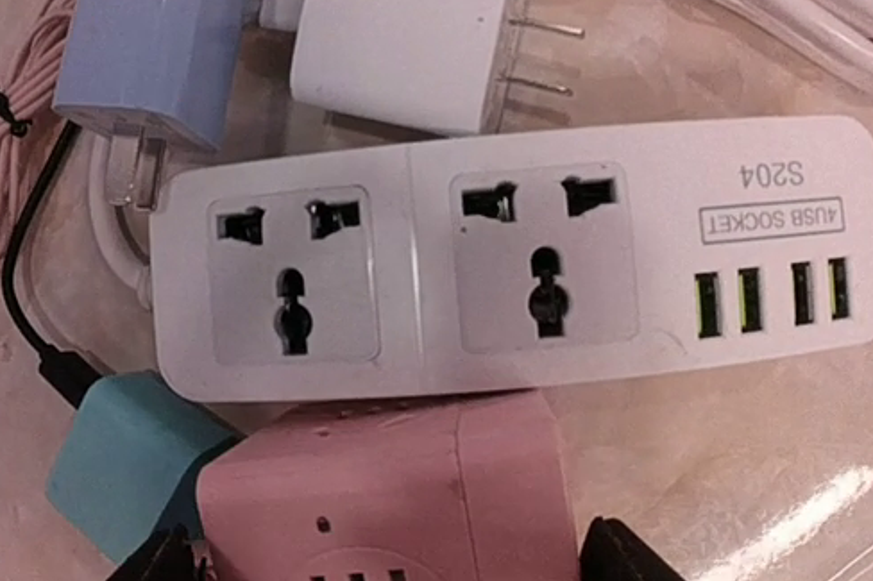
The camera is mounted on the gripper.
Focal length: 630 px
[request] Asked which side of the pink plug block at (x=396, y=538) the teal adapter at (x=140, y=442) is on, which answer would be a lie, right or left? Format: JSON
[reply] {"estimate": "right"}
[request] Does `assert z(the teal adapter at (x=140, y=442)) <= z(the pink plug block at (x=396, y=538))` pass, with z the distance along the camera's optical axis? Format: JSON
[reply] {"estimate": "no"}
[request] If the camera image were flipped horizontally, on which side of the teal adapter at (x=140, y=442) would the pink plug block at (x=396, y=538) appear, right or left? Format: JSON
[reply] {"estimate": "left"}
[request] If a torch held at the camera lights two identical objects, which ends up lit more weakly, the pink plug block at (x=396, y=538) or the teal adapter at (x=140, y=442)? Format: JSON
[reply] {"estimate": "the teal adapter"}
